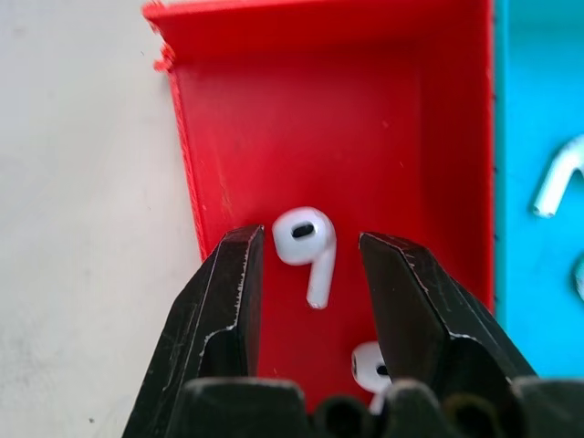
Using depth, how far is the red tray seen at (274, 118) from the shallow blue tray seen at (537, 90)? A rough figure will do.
8 cm
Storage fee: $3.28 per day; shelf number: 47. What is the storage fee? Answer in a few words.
$3.28 per day
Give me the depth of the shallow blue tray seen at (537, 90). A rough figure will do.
11 cm
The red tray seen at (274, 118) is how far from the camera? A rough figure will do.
10 cm
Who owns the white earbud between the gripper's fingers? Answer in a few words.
Can't tell from the photo.
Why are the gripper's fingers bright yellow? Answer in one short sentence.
The gripper's fingers are black, not bright yellow.
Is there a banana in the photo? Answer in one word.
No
